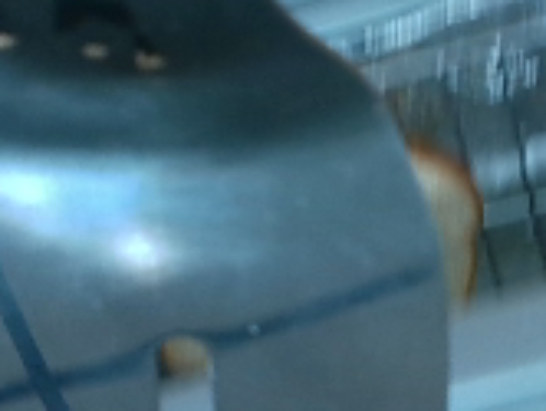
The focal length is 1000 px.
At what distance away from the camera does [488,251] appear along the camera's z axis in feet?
1.296

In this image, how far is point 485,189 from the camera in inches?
15.70

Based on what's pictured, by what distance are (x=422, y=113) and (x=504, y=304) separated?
149mm

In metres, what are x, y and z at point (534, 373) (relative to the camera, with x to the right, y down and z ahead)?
(0.060, 0.039, 0.230)

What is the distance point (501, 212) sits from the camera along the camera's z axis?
0.401 metres

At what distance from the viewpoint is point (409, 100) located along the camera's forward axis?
374mm

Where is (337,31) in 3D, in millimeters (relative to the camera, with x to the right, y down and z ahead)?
(22, -61, 347)

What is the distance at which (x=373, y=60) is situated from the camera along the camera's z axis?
35.0 cm

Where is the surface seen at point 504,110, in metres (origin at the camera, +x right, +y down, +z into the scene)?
(0.089, -0.037, 0.380)

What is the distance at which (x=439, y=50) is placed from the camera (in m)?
0.350

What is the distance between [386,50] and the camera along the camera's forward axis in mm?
348

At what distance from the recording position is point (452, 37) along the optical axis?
34.6 cm

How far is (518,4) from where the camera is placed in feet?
1.112

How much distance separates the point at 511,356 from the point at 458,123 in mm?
165

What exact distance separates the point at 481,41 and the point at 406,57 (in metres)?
0.027

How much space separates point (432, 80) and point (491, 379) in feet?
0.537
